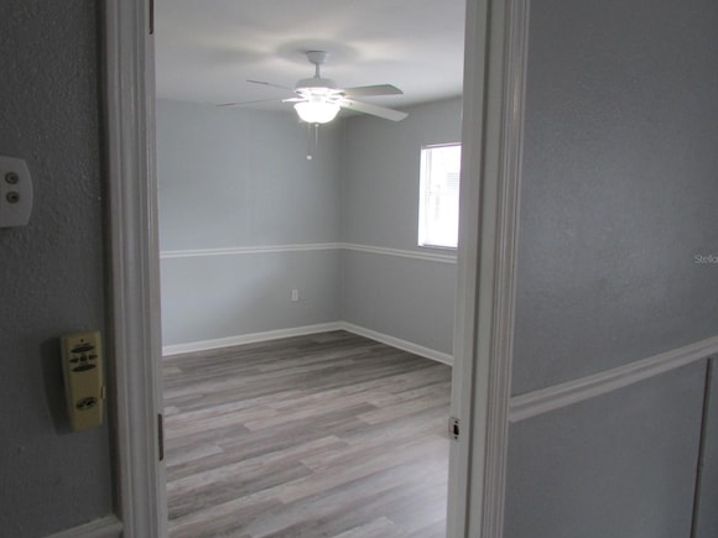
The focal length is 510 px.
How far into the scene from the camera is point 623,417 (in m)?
1.61

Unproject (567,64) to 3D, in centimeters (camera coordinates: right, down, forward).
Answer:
(51, -50, 125)

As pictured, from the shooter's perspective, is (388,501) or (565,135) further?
(388,501)

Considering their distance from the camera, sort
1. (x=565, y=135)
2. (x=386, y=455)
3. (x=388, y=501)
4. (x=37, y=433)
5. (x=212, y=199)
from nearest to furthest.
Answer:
(x=37, y=433) → (x=565, y=135) → (x=388, y=501) → (x=386, y=455) → (x=212, y=199)

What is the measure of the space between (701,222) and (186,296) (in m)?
4.31

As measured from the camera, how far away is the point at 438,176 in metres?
4.89

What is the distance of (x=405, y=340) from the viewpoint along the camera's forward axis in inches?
209

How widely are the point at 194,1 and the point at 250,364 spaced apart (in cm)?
322

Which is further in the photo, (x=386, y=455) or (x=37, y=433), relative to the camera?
(x=386, y=455)

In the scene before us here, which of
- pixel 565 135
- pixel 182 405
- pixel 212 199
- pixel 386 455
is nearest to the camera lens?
pixel 565 135

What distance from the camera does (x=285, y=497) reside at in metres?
2.64

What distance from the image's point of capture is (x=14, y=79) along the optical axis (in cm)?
62

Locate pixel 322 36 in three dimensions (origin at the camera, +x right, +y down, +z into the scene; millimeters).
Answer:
(-206, -1311, 2862)

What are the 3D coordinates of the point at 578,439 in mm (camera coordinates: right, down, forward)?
(618, 480, 1474)

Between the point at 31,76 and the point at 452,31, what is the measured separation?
2.54 meters

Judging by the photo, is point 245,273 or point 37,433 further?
point 245,273

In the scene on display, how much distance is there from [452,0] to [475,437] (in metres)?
1.98

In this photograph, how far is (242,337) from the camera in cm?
538

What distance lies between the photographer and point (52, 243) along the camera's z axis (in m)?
0.68

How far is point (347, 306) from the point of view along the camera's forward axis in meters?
6.02

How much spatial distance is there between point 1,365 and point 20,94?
1.13 ft

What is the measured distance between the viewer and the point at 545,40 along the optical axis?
3.88ft

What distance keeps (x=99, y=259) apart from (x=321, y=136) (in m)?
5.14
